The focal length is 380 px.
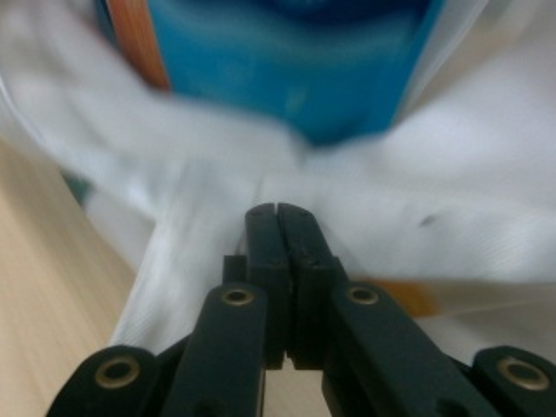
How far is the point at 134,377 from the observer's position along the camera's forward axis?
5.4cm

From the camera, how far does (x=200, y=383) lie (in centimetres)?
5.1

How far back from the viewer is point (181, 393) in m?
0.050

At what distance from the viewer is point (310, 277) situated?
77 millimetres

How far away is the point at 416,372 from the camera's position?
0.056 m

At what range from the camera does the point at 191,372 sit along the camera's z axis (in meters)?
0.053

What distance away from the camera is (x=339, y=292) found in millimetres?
72

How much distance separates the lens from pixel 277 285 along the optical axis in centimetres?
7.7
